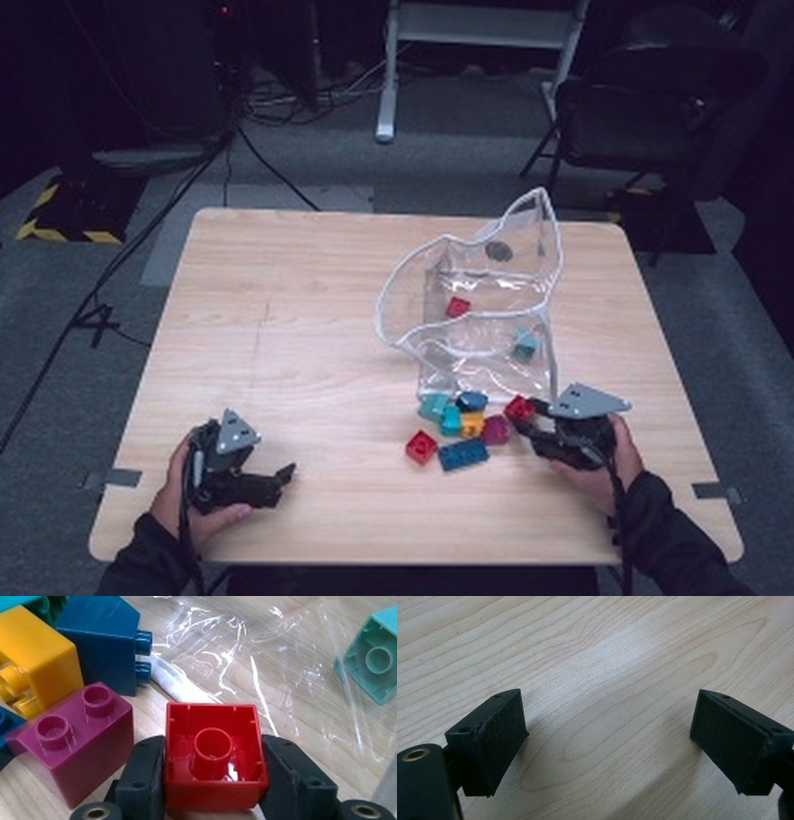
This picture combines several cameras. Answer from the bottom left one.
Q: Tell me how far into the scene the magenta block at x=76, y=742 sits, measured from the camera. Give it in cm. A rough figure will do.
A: About 9cm.
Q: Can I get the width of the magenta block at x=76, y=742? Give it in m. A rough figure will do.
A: About 0.03m.
